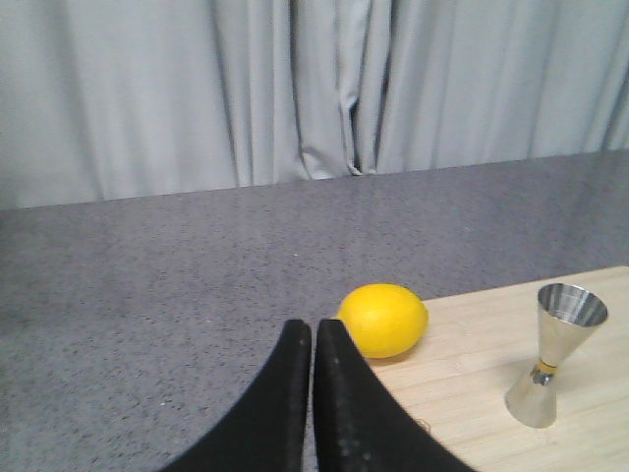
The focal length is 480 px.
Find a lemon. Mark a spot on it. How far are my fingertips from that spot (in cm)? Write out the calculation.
Where the fingertips would meet: at (313, 354), depth ≈ 11.6 cm
Lemon: at (383, 315), depth ≈ 42.0 cm
Ahead = object depth − fingertip depth = 42.0 − 11.6 = 30.4 cm
Right of the fingertips ≈ 6.0 cm
Down from the fingertips ≈ 5.3 cm
Total distance = √(ahead² + right² + down²) = √(30.4² + 6.0² + 5.3²) = 31.4 cm
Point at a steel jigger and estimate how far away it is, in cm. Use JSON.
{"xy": [571, 312], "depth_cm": 36.2}
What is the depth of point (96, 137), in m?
0.693
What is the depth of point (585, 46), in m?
0.805
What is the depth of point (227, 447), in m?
0.063
